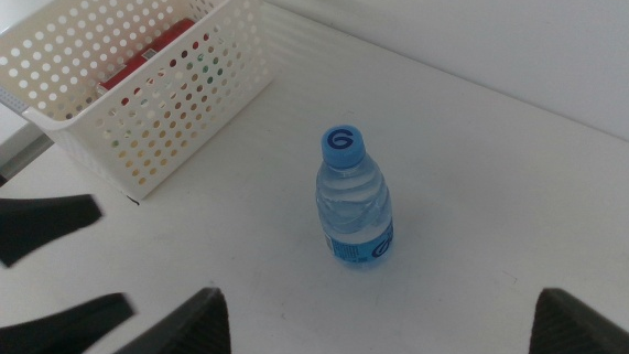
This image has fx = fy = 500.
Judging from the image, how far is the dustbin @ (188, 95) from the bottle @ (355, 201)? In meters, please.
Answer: Approximately 0.252 m
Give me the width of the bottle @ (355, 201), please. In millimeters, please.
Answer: Approximately 58 mm
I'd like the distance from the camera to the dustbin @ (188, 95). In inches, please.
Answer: Approximately 20.9 in
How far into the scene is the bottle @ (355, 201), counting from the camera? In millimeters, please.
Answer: Approximately 386 mm
